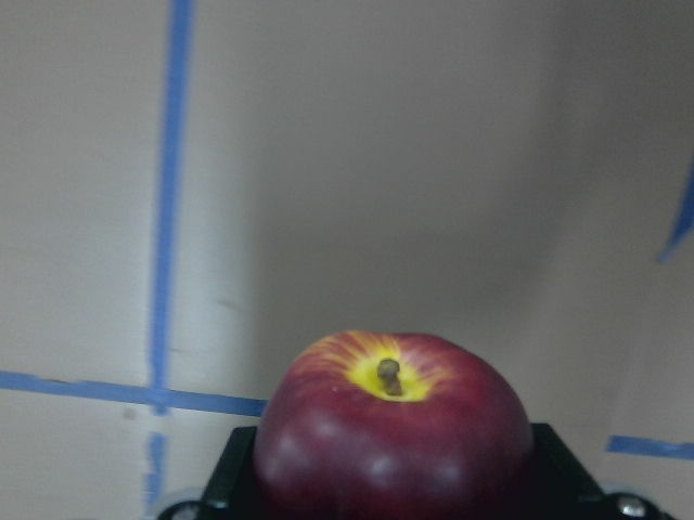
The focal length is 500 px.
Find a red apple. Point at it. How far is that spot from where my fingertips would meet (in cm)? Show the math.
Where the fingertips would meet: at (388, 442), depth ≈ 16.0 cm
Red apple: at (384, 427), depth ≈ 11.8 cm
Forward = object depth - fingertip depth = 11.8 - 16.0 = -4.2 cm
Right of the fingertips ≈ -0.4 cm
Down from the fingertips ≈ -1.9 cm
Total distance = sqrt(forward^2 + right^2 + down^2) = sqrt((-4.2)^2 + (-0.4)^2 + (-1.9)^2) = 4.6 cm
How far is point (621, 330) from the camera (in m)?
0.251
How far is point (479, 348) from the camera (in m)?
0.254
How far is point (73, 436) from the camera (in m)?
0.270
